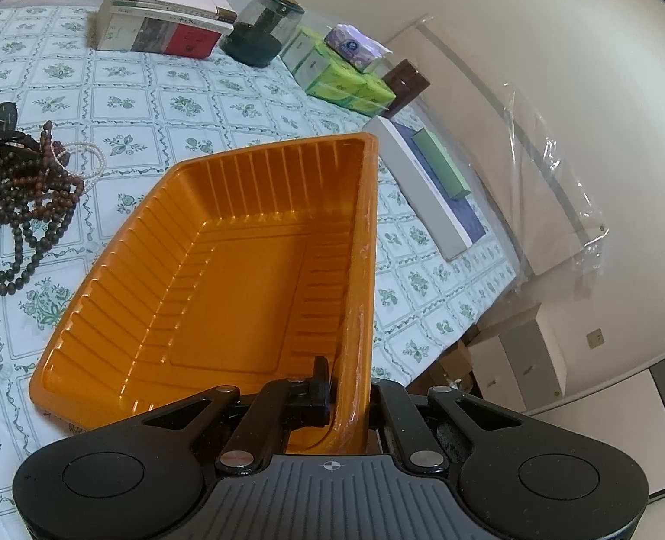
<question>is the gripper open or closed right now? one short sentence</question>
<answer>it's slightly open, with the rim of the orange container between its fingers.</answer>
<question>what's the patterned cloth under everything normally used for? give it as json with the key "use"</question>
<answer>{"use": "covering and protecting a table"}</answer>
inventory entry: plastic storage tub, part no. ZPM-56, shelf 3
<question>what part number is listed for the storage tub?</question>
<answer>part no. ZPM-56</answer>
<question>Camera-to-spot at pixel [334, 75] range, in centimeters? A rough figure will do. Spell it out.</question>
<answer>Sixty centimetres.</answer>
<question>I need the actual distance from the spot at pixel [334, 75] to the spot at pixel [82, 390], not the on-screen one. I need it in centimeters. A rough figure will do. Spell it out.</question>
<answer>Sixty-eight centimetres.</answer>
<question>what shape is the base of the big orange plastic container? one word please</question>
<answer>rectangular</answer>
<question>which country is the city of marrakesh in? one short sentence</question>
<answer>marrakesh is in morocco.</answer>
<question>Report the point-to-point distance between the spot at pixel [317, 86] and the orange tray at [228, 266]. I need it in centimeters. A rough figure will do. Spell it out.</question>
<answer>Fifty-four centimetres.</answer>
